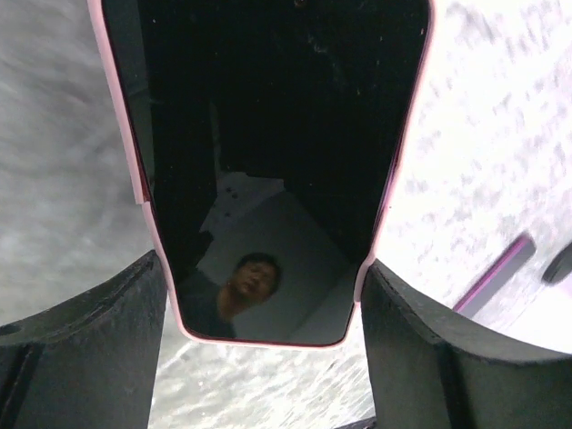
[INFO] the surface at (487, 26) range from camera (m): 0.227
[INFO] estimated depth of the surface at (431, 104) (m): 0.239
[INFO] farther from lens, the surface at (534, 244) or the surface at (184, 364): surface at (534, 244)
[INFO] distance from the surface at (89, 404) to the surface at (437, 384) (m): 0.072
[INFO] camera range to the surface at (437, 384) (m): 0.075
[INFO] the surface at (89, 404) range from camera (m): 0.083
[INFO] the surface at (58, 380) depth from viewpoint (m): 0.071
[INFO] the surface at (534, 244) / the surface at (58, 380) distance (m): 0.574
